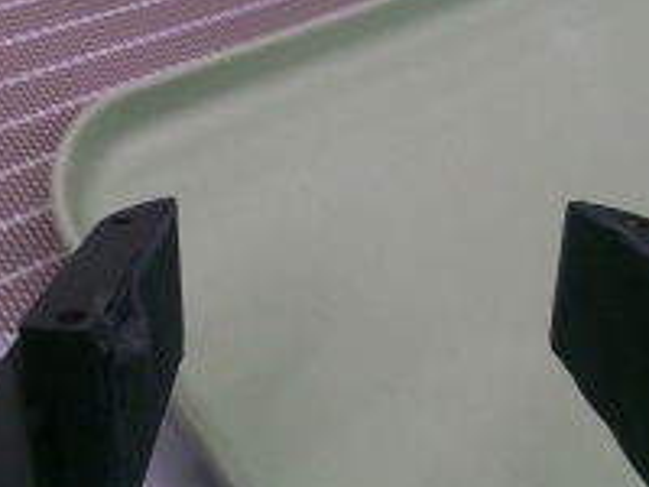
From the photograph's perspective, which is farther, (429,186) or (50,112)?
(429,186)

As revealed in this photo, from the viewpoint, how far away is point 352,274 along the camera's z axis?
6.85 inches

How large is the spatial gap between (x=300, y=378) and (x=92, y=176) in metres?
0.067

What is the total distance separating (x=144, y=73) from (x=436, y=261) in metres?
0.094

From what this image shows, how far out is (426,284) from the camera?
7.05 inches

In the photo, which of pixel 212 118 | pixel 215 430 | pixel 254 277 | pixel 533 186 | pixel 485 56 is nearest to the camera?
pixel 215 430

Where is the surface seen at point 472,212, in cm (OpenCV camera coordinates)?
(4.1, -0.9, 19.6)

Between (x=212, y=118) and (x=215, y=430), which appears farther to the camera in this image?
(x=212, y=118)

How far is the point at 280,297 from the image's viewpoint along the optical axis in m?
0.165

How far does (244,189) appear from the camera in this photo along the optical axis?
0.583ft

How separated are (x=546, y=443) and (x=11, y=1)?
18.1 centimetres

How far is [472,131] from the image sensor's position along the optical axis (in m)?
0.213

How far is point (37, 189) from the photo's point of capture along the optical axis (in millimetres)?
164

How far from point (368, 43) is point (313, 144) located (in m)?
0.046

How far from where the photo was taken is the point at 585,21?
26.2 cm

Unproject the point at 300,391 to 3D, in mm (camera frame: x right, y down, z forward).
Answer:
(-5, 32, 154)

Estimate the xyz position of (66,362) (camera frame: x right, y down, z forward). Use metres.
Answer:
(-0.026, 0.012, 0.069)

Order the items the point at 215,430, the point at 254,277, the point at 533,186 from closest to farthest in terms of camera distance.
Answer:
the point at 215,430 < the point at 254,277 < the point at 533,186

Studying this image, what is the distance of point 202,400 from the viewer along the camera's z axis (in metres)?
0.147

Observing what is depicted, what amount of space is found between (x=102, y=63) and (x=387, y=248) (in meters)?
0.092

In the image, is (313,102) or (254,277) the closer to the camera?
(254,277)

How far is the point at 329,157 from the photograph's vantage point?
192 millimetres

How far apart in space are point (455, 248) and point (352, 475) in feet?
0.226
